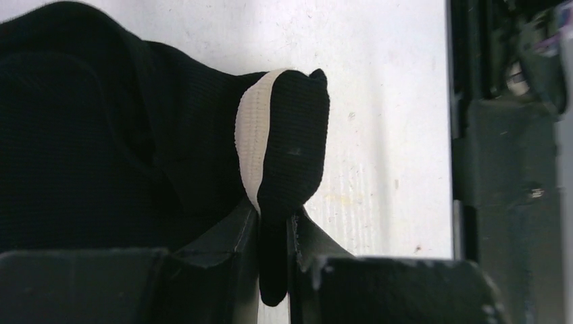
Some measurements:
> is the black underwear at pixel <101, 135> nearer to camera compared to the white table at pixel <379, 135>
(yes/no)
yes
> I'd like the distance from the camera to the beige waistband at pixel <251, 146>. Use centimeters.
10.6 centimeters
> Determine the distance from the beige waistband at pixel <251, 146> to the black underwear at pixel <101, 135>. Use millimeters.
62 millimeters
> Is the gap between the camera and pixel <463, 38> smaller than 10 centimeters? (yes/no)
no
